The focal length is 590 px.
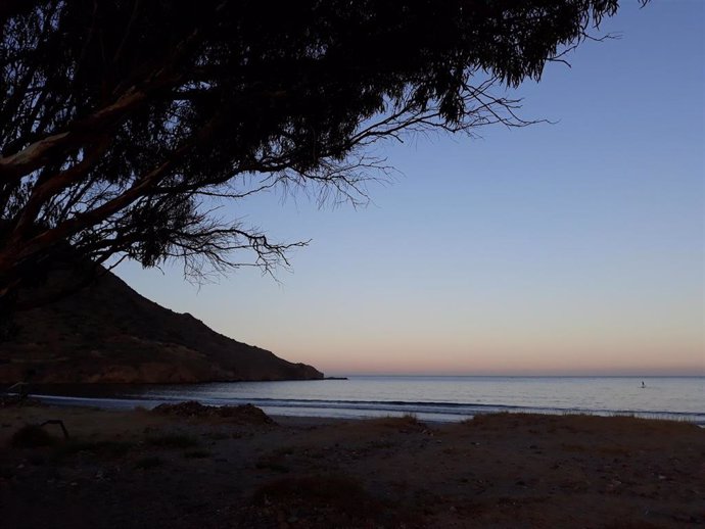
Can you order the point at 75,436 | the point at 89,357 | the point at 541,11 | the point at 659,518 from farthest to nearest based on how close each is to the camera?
the point at 89,357
the point at 75,436
the point at 659,518
the point at 541,11

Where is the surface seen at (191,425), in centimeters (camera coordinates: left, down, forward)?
(498, 498, 1841)

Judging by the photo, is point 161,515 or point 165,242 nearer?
point 161,515

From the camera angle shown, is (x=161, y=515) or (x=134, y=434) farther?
(x=134, y=434)

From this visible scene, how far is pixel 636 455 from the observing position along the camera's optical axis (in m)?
12.6

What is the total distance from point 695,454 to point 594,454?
221 centimetres

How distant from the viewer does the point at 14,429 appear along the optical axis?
53.3 ft

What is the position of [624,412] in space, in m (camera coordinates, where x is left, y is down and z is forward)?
(-17.68, 9.59, 38.62)

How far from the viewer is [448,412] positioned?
118ft

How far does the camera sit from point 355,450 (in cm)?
1278

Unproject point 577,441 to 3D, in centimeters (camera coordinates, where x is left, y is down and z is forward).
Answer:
(-560, 440, 1478)

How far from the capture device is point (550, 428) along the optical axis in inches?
685

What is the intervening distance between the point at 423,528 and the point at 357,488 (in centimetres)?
124

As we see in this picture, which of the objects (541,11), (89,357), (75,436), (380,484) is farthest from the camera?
(89,357)

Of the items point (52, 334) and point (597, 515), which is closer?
point (597, 515)

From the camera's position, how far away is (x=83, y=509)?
6906mm

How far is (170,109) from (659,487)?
9176 mm

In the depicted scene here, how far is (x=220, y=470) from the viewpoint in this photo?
980 centimetres

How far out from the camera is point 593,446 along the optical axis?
13.8m

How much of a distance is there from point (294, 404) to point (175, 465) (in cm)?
3417

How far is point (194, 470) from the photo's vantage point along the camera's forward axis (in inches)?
382

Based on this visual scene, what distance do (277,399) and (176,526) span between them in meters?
44.7

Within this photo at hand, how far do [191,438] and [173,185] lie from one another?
7323mm
